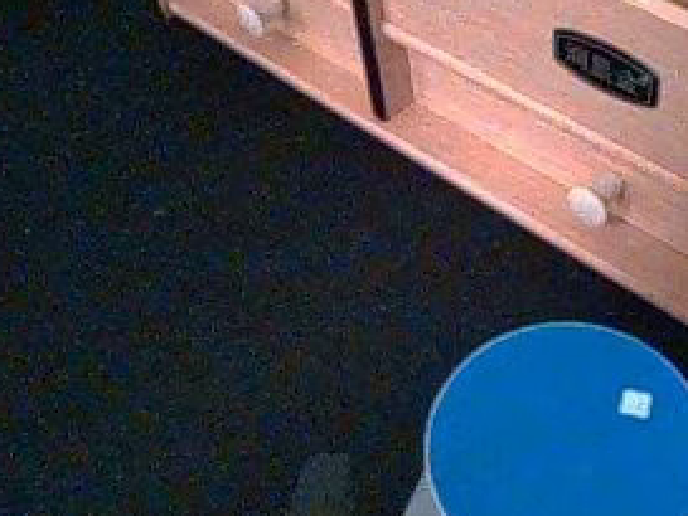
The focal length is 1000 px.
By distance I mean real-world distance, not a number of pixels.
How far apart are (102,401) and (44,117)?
0.12 m

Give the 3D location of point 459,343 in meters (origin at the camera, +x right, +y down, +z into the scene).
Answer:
(0.032, 0.023, 0.268)

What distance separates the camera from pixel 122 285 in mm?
300

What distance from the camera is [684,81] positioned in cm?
21.0

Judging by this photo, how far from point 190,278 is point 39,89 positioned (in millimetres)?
109

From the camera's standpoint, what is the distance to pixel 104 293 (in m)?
0.30

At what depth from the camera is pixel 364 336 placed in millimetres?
275

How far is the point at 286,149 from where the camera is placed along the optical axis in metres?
0.32

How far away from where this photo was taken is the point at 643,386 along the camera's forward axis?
0.19 m

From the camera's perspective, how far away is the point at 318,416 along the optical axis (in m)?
0.26

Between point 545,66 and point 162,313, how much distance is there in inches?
5.03

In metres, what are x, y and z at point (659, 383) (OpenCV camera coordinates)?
(0.061, 0.025, 0.188)

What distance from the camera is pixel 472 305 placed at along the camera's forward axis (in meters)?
0.28

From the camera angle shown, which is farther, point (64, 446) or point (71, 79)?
point (71, 79)

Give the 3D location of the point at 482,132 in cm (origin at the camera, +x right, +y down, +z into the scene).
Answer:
(4.2, -3.8, 29.5)

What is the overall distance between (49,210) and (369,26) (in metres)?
0.12

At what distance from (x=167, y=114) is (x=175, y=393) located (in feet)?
0.35

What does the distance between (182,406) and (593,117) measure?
13.0 cm

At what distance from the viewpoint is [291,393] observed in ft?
0.88
